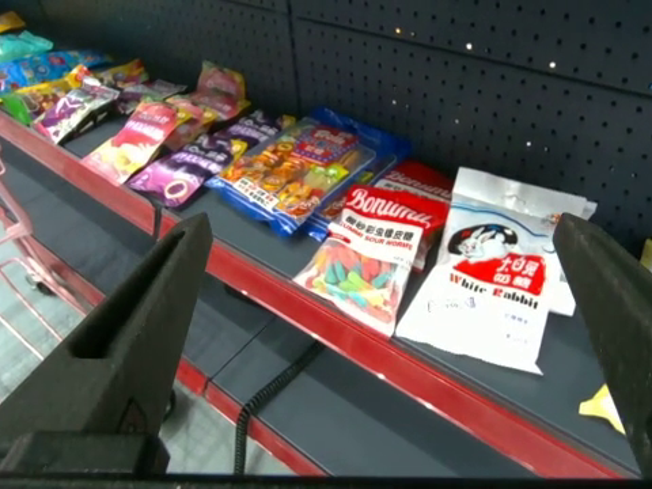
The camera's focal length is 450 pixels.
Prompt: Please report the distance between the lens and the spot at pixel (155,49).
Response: 0.92 m

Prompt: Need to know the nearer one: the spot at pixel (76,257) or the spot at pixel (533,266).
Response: the spot at pixel (533,266)

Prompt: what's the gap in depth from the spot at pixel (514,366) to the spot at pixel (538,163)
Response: 0.14 m

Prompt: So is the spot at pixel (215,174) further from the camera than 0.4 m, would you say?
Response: yep

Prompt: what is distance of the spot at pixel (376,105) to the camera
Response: 0.65 m

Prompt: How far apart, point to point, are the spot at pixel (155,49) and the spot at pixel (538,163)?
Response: 0.77 m

